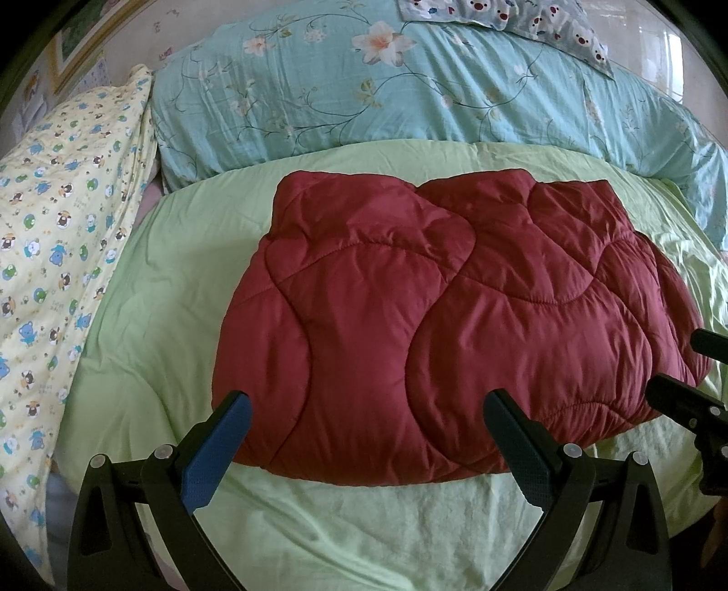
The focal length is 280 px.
Prompt: Less than 310 millimeters between the lens and point (435, 528)?
Response: Yes

Prompt: Straight-line distance, point (265, 172) to point (473, 448)? Report lengths in millimeters. Reply in plain English.
Response: Estimated: 685 millimeters.

Prompt: Guess how far point (578, 203) is from the lens. Report lengths in millimeters. Reply in plain English.
Response: Looks like 278 millimeters.

Prompt: How far off is point (319, 273) from whoever took this picture? Report lengths in millimeters. Reply in plain English.
Response: About 253 millimeters from the camera.

Prompt: closest to cam between point (265, 172) and point (473, 448)? Reply in plain English.
Response: It's point (473, 448).

Prompt: Which one is more distant from the lens: point (358, 438) or point (347, 503)? Reply in plain English.
Response: Point (347, 503) is farther.

